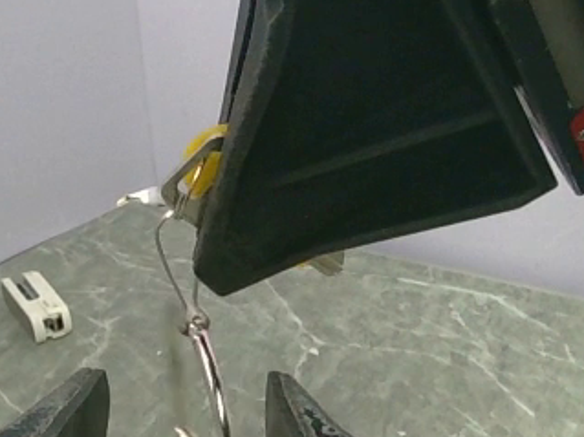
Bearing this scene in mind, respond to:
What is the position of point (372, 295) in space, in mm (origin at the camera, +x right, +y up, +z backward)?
(76, -75, -697)

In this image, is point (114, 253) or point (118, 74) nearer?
point (114, 253)

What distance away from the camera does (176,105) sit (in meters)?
0.930

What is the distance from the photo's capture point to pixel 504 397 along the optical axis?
0.547 m

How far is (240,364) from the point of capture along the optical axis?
58.9 cm

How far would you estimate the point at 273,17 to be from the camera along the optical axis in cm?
12.1

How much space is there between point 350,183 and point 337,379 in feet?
1.430

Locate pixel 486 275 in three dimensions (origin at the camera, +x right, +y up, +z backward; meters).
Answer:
(0.205, -0.062, -0.788)

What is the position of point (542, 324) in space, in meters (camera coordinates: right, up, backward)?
(0.217, -0.094, -0.643)

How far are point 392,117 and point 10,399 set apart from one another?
0.500 meters

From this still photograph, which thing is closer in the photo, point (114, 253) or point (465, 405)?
point (465, 405)

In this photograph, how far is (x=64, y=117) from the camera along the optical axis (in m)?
0.847

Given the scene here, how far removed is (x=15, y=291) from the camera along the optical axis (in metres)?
0.658

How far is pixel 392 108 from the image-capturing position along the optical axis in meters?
0.142

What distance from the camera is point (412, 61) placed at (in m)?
0.136

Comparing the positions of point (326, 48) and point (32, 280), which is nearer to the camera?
point (326, 48)

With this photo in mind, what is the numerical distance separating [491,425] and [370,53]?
0.442 meters

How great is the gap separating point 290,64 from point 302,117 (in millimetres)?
12

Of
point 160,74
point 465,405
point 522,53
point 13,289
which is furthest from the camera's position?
point 160,74

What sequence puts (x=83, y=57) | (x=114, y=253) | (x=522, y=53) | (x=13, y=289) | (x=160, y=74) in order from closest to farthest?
(x=522, y=53), (x=13, y=289), (x=114, y=253), (x=83, y=57), (x=160, y=74)

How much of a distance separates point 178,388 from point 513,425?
0.253m

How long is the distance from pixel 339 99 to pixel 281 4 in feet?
0.088

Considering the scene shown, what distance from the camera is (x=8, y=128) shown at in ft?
2.561
